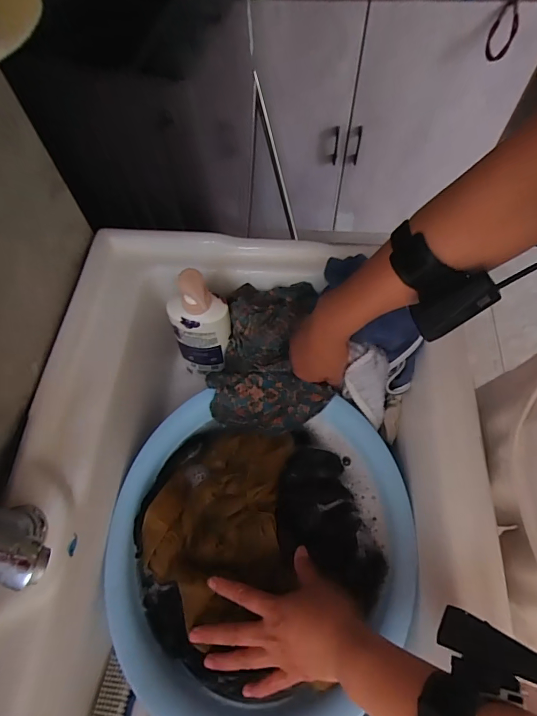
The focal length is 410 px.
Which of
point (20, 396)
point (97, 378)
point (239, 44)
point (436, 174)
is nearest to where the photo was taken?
point (20, 396)

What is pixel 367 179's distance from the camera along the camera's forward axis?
4.525 ft

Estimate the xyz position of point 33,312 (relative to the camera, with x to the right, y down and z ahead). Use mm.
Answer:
(-276, -54, 476)

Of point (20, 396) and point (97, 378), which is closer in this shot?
point (20, 396)

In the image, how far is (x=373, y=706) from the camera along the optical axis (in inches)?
11.84

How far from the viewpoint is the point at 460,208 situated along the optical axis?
33.0 cm

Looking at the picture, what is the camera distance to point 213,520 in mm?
504

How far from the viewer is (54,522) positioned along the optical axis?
16.08 inches

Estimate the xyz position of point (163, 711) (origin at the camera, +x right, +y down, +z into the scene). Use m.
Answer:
(-0.102, 0.346, 0.396)

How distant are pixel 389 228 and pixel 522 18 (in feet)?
2.441

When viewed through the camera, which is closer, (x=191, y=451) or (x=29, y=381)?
(x=29, y=381)

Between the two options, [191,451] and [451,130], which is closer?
[191,451]

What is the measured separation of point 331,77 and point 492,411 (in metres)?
0.979

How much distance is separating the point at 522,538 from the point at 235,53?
1.049 meters

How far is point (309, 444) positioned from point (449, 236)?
313 mm

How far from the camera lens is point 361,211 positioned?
1.519 m

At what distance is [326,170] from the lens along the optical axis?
1.307 metres

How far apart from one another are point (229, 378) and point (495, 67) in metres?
1.146

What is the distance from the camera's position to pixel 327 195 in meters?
1.408

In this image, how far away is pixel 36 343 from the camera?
479 millimetres

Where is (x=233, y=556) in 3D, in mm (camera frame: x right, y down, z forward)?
(-41, 231, 473)

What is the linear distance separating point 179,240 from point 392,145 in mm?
983

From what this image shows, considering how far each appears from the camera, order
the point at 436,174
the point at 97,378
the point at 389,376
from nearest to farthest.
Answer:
the point at 389,376
the point at 97,378
the point at 436,174
